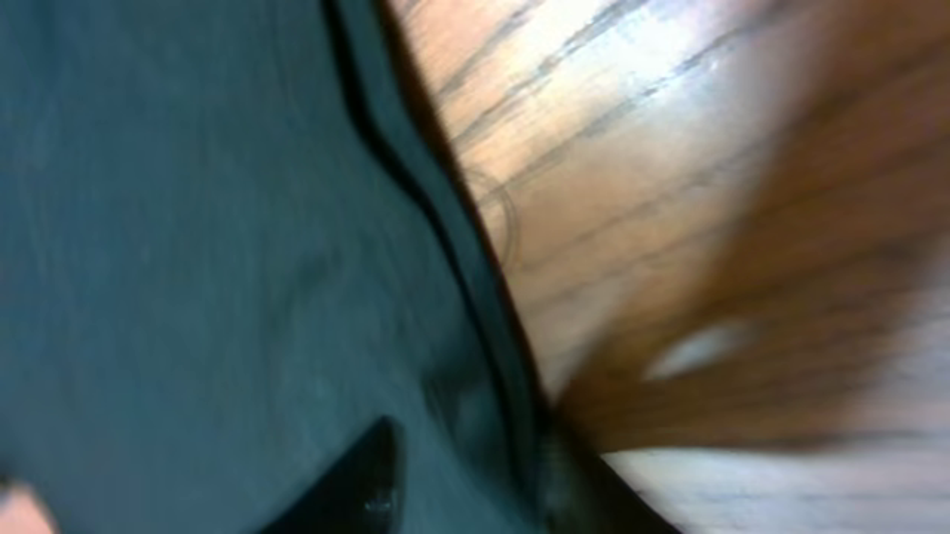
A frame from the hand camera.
Determine the lateral and vertical displacement of the end effector required to align it with the grey garment at pixel (x=253, y=301) in the gripper's own frame.
=> left by 0.052 m, up by 0.016 m
remaining end effector advance to the grey garment at pixel (x=253, y=301)?
=> about 0.028 m
